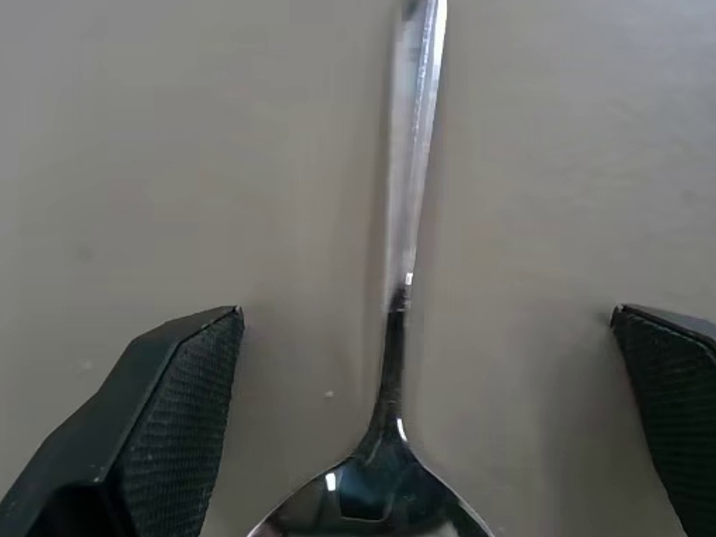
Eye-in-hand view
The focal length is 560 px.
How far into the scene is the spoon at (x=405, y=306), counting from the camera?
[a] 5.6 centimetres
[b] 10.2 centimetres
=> [b] 10.2 centimetres
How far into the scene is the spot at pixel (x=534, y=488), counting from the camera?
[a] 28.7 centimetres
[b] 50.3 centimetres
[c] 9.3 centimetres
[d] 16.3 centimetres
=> [c] 9.3 centimetres
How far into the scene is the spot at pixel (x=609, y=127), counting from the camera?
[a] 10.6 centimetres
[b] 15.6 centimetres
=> [a] 10.6 centimetres
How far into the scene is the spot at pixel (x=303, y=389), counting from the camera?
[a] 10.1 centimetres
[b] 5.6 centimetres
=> [a] 10.1 centimetres
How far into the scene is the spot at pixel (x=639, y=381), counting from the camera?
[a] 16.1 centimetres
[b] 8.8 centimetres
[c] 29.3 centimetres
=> [b] 8.8 centimetres
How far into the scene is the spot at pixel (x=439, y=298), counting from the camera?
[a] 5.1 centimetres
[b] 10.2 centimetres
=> [b] 10.2 centimetres
